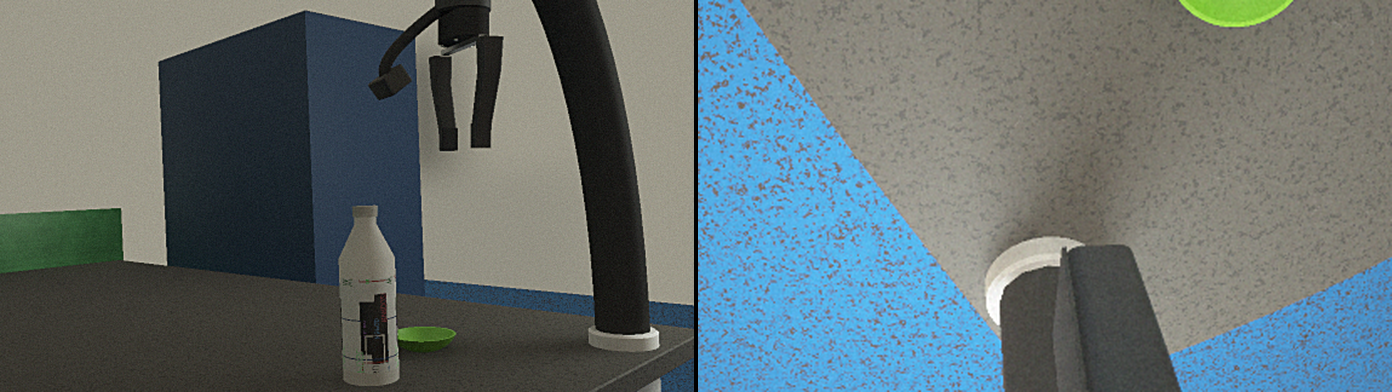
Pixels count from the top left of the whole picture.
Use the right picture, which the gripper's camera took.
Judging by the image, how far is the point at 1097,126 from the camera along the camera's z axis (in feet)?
1.315

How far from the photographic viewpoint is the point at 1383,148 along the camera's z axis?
17.39 inches

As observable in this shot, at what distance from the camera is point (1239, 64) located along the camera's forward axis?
38.5cm

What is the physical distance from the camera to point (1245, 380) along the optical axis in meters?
1.901

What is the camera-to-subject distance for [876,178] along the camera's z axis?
40.5 cm

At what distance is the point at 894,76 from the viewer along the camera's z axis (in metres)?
0.362

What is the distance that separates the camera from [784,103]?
3.750ft

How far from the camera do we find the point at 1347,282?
1674 millimetres

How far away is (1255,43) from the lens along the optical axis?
14.82 inches
